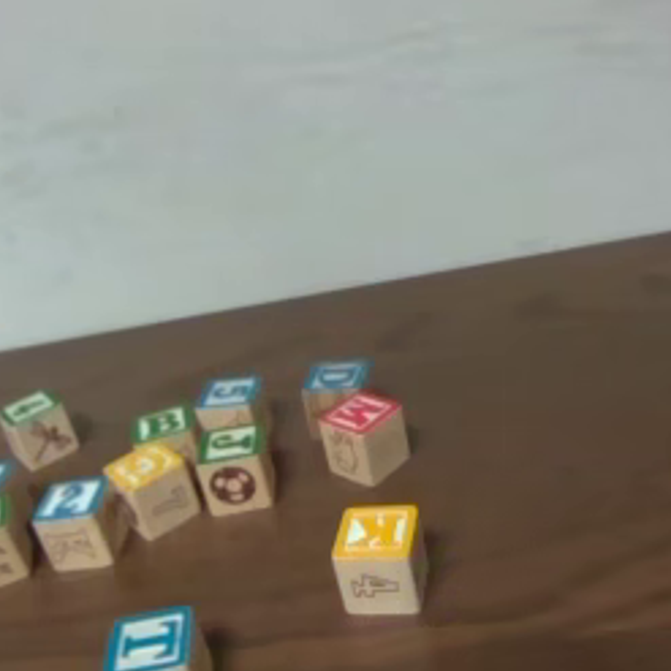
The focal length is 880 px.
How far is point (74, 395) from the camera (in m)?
0.560
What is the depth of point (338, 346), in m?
0.550
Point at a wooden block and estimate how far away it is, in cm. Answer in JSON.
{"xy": [148, 474], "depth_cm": 40.6}
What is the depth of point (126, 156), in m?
0.572
